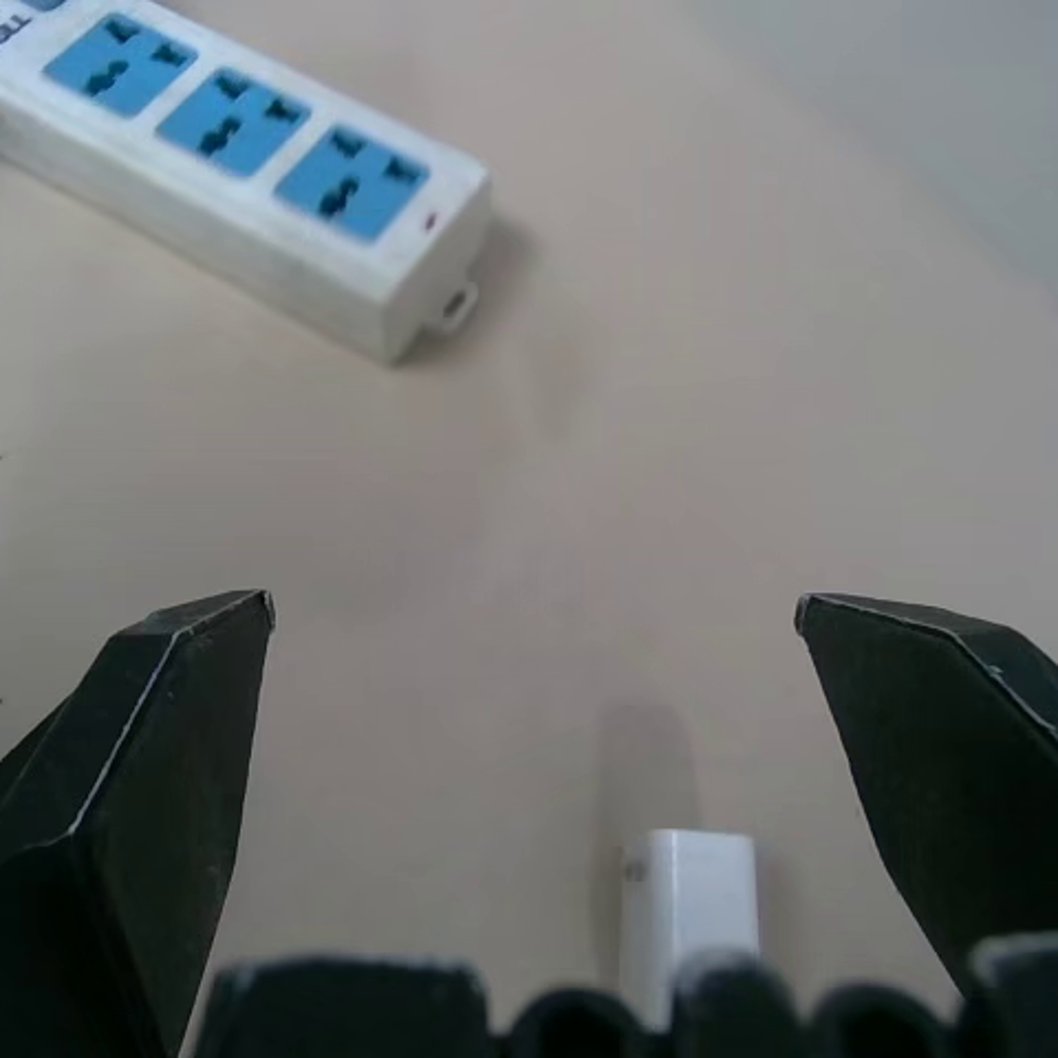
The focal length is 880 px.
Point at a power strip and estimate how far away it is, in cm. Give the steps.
Position in the image: (298, 192)
Endpoints: (155, 234), (253, 51)
Size in the image = √((253 − 155)² + (234 − 51)²) = 208 px
Real size ≈ 6.1 cm
Depth = focal length × real size ÷ size in the image = 880 × 6.1 ÷ 208 = 25.8 cm
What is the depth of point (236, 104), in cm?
24.5
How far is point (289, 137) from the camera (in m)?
0.242
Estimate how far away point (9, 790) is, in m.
0.061
